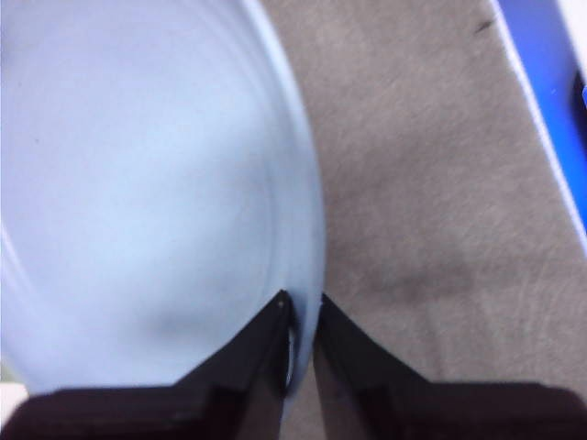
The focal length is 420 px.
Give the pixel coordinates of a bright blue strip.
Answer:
(550, 92)

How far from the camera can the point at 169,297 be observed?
0.182m

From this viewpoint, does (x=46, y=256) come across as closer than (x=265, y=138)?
No

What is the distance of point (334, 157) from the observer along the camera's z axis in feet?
1.035

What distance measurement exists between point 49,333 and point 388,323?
0.211 meters

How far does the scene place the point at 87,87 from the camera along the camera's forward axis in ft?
0.533

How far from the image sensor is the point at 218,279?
0.173 m

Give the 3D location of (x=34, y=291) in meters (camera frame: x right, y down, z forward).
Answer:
(-0.122, 0.033, 0.193)

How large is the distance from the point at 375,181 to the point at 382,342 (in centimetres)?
11.8

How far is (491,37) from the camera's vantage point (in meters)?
0.248

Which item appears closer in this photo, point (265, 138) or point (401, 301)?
point (265, 138)

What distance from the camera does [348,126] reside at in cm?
30.6

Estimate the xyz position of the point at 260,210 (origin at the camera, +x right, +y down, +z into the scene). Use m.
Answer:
(-0.016, -0.004, 0.162)

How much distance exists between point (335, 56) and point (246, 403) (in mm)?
280

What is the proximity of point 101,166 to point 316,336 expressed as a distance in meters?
0.117

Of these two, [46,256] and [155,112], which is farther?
[46,256]

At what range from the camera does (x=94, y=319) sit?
0.627 feet

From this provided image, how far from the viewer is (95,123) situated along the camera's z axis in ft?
0.547
